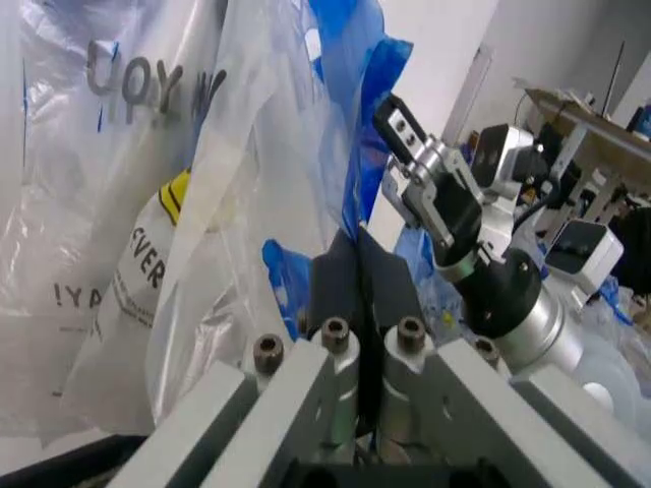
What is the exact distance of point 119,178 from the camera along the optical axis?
0.831 feet

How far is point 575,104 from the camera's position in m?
1.441

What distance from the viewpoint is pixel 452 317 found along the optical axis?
87.3 cm

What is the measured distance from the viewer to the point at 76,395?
0.286 m

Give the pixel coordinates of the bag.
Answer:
(357, 193)

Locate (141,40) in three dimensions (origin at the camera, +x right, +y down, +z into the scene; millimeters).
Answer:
(-137, -117, 248)

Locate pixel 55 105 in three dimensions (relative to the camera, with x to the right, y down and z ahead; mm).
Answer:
(-198, -78, 242)

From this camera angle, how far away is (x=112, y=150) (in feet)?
0.816

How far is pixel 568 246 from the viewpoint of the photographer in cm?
30.8

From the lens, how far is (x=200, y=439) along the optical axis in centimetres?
6.1

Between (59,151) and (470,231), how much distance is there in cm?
30.9

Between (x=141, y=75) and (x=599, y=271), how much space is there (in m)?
0.392

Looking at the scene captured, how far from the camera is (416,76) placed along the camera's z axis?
0.537m

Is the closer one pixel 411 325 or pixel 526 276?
pixel 411 325

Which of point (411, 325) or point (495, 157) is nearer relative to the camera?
point (411, 325)

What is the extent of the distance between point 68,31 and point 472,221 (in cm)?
31.0

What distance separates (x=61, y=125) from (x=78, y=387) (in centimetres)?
16.5

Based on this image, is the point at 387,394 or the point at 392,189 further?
the point at 392,189
